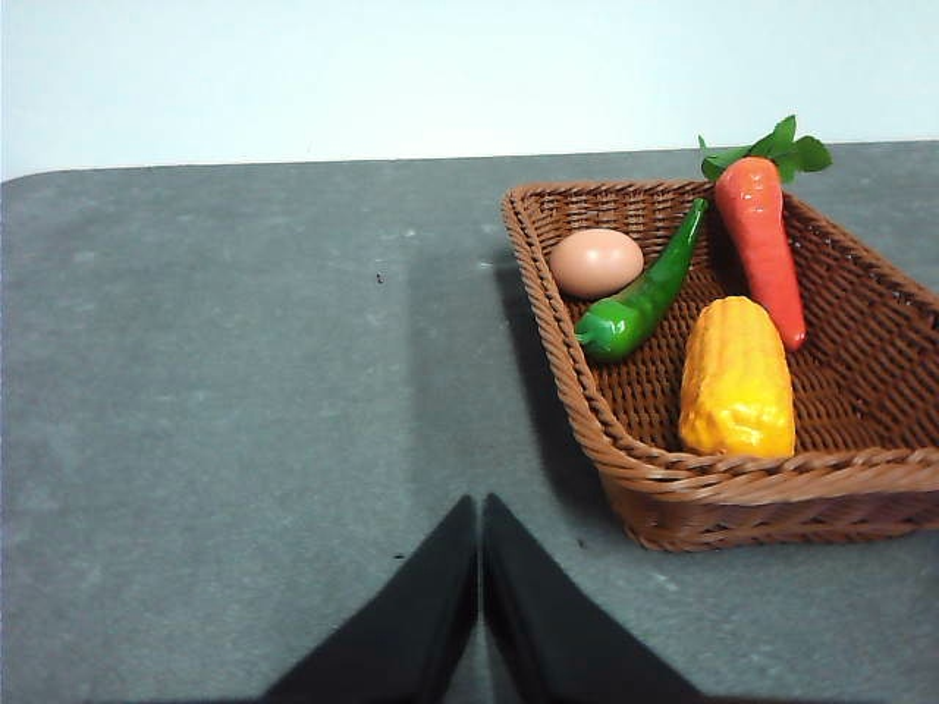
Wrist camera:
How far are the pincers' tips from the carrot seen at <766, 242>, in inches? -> 14
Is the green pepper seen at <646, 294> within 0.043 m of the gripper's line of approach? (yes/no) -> No
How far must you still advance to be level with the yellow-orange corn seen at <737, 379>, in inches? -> 6
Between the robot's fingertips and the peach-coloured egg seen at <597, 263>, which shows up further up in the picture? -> The peach-coloured egg seen at <597, 263>
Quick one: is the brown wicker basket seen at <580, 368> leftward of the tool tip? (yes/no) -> No
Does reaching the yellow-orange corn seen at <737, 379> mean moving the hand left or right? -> right
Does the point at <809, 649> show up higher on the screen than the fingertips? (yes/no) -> No
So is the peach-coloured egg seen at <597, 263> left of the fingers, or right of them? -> right
